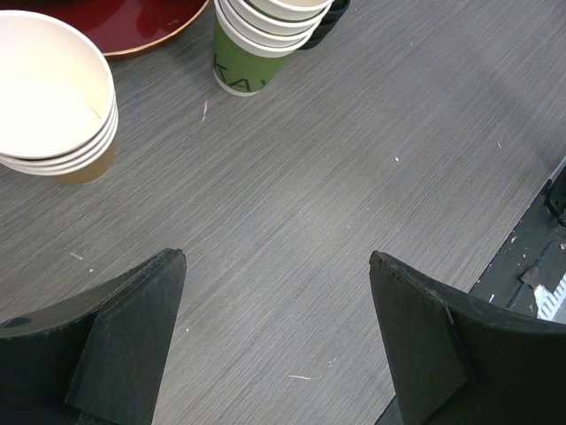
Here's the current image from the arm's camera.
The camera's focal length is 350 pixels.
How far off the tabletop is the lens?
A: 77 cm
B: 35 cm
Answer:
B
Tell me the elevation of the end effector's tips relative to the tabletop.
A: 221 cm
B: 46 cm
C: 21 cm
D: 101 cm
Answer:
C
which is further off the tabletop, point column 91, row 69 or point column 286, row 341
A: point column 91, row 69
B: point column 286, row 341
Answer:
A
